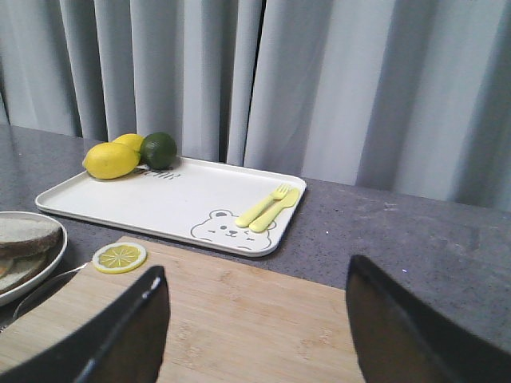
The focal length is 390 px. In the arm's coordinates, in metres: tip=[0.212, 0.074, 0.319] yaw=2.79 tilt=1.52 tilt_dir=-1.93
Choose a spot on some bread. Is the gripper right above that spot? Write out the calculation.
Bread: at (24, 237)
Spot straight below the gripper: below the picture
Offset right in the picture ≈ -0.256 m
Offset up in the picture ≈ 0.284 m
Picture right, in the arm's axes = (cos(yaw), sin(yaw)) = (cos(2.79), sin(2.79)) = (-0.939, 0.344)
Picture up, in the arm's axes = (-sin(yaw), cos(yaw)) = (-0.344, -0.939)
Move = offset right · picture right + offset up · picture up = -0.256 · (-0.939, 0.344) + 0.284 · (-0.344, -0.939) = (0.143, -0.355) m
Goal = tip + move = (0.212, 0.074) + (0.143, -0.355) = (0.355, -0.281) m
Length of the move = √(0.143² + (-0.355)²) = 0.383 m
Lined up (within 0.02 m)? 0.383 ≥ 0.02, so no
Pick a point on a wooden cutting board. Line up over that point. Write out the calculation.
Wooden cutting board: at (247, 323)
Spot straight below the gripper: below the picture
Offset right in the picture ≈ -0.006 m
Offset up in the picture ≈ 0.199 m
Picture right, in the arm's axes = (cos(yaw), sin(yaw)) = (cos(2.79), sin(2.79)) = (-0.939, 0.344)
Picture up, in the arm's axes = (-sin(yaw), cos(yaw)) = (-0.344, -0.939)
Move = offset right · picture right + offset up · picture up = -0.006 · (-0.939, 0.344) + 0.199 · (-0.344, -0.939) = (-0.063, -0.189) m
Goal = tip + move = (0.212, 0.074) + (-0.063, -0.189) = (0.149, -0.115) m
Length of the move = √((-0.063)² + (-0.189)²) = 0.199 m
Lined up to begin with (within 0.02 m)? 0.199 ≥ 0.02, so no
